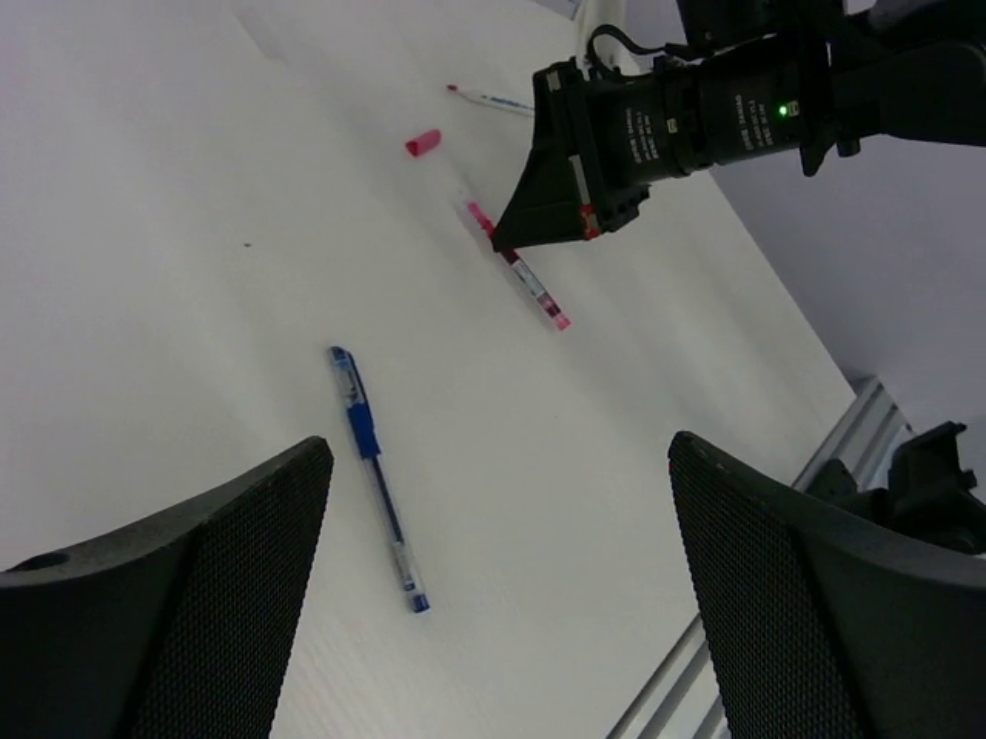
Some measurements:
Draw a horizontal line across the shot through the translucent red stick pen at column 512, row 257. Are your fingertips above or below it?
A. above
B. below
B
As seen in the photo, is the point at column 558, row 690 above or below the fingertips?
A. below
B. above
A
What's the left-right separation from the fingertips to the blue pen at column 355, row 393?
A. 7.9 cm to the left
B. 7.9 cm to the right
A
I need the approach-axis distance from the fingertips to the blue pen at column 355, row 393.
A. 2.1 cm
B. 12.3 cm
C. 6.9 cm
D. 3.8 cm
B
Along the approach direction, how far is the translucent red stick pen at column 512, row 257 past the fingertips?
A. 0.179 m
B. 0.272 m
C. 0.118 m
B
